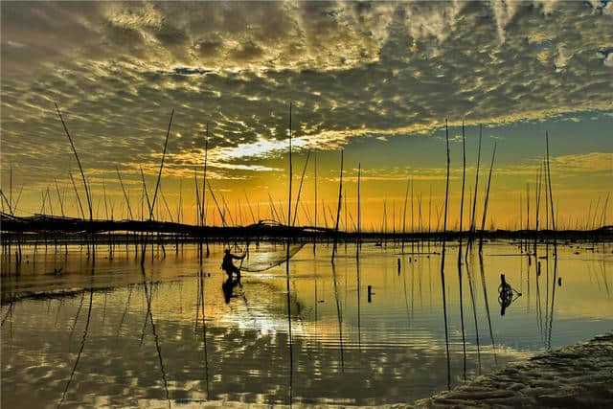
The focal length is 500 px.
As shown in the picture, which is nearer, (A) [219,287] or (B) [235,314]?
(B) [235,314]

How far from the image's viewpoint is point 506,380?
29.0ft

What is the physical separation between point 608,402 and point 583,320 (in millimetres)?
10016

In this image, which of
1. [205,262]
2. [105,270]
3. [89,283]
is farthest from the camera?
[205,262]

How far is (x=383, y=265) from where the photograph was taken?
43.4 meters

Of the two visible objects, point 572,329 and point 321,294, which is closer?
point 572,329

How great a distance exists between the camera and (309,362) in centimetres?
1052

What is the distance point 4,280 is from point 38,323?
16731 mm

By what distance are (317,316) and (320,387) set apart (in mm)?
8084

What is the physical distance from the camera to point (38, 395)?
828cm

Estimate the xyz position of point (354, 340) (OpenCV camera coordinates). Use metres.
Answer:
(1.25, 3.51, 12.79)

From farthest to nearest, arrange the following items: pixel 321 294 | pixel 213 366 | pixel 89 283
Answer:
pixel 89 283
pixel 321 294
pixel 213 366

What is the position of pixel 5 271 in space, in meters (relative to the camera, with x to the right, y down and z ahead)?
(-21.49, 4.78, 35.34)

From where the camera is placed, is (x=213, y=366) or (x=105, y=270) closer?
(x=213, y=366)

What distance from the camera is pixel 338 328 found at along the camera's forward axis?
14586 millimetres

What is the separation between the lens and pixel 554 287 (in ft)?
85.0

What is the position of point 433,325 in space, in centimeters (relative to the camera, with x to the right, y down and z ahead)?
(388, 369, 1514)

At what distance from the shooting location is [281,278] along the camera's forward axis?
3262 centimetres

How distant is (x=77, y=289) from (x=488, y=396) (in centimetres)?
2149

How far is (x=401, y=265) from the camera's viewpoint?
141 feet

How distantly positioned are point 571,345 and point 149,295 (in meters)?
16.8

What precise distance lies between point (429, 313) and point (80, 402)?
1231cm

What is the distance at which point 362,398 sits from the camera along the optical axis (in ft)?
26.6
